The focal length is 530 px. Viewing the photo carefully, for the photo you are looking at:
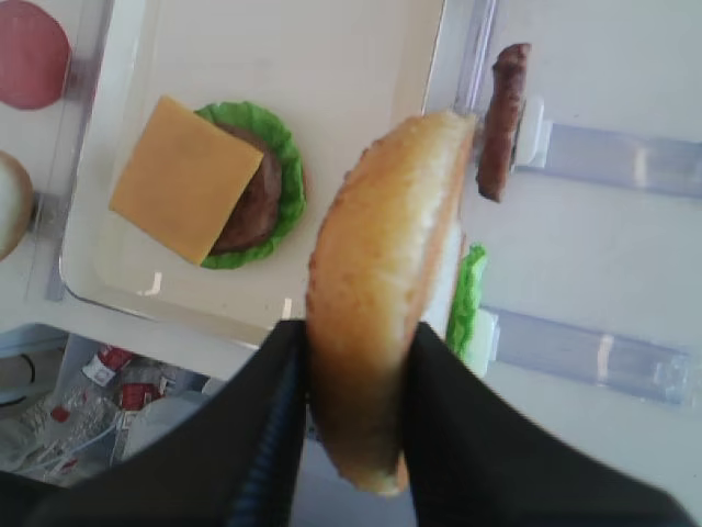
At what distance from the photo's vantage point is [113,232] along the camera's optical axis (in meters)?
0.432

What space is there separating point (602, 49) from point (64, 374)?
1.196 metres

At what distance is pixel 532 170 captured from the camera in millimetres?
347

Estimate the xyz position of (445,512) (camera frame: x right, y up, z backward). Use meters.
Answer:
(0.012, -0.035, -0.071)

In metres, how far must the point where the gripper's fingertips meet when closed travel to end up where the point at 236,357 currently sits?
0.299

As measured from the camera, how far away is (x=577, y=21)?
0.344 metres

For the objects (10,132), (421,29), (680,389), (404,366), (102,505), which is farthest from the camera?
(10,132)

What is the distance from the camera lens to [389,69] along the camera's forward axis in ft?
1.226

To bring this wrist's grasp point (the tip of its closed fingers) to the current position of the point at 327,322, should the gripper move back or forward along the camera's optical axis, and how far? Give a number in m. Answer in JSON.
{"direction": "back", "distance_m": 0.018}

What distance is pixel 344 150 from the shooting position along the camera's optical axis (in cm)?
37.9

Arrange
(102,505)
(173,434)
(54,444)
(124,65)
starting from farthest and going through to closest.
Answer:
(54,444), (124,65), (173,434), (102,505)

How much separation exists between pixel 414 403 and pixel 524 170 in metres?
0.280

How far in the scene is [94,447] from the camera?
3.744 feet

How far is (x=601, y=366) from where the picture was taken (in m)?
0.335

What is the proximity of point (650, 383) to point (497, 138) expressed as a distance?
0.186 m

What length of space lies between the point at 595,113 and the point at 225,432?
1.092 feet

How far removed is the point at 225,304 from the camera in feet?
1.326

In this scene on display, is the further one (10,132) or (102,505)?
(10,132)

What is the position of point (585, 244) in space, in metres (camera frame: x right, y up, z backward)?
(0.145, 0.001, -0.339)

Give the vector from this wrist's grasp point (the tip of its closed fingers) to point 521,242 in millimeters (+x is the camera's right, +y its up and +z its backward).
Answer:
(109, 28, -226)

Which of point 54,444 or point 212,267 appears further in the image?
point 54,444

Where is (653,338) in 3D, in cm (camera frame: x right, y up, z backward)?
(18.2, -5.6, -32.8)

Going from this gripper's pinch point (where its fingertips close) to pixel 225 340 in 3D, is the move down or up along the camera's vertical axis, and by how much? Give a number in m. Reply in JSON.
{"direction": "down", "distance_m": 0.046}

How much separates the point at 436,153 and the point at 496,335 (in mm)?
263

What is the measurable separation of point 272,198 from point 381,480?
25.5 cm

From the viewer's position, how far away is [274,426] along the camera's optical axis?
8.2cm

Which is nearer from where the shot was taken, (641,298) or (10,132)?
(641,298)
